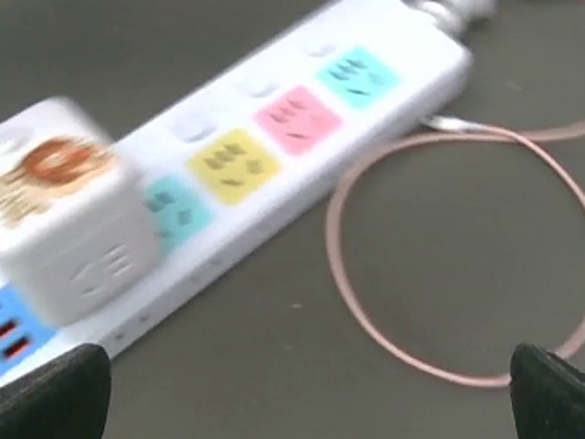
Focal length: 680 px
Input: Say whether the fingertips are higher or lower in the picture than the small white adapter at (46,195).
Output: Lower.
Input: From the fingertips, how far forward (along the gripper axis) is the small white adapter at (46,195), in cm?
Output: 8.9 cm.
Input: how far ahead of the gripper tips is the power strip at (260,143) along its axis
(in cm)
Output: 18.0 cm.
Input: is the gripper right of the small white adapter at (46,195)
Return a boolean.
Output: True
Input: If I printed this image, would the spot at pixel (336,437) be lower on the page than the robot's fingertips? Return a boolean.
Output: True.
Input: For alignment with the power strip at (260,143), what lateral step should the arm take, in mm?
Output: Left by 28 mm.
